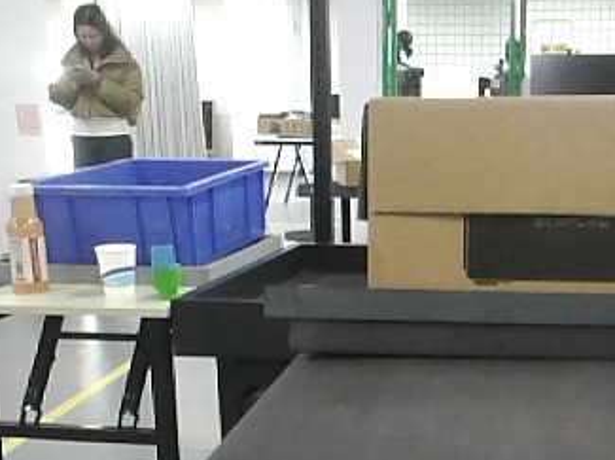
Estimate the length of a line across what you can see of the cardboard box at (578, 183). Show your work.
Physical size ≈ 21.3 cm
Edge pixels: (578, 97), (578, 290)
Size in the image = 290 - 97 = 193 px
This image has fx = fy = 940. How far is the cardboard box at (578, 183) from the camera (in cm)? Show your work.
Depth = focal length × physical size / size in the image = 940 × 21.3 / 193 = 103.7 cm
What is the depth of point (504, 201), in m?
1.059
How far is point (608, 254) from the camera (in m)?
1.061
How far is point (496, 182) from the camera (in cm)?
105.6
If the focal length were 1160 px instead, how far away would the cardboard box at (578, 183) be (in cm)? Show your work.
Depth = focal length × physical size / size in the image = 1160 × 21.3 / 193 = 128.0 cm
